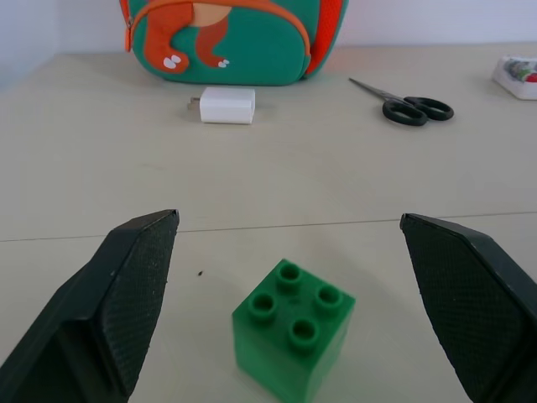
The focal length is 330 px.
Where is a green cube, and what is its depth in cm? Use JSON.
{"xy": [291, 322], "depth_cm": 11.1}
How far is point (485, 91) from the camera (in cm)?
38.3
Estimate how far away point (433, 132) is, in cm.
30.6
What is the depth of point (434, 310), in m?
0.08
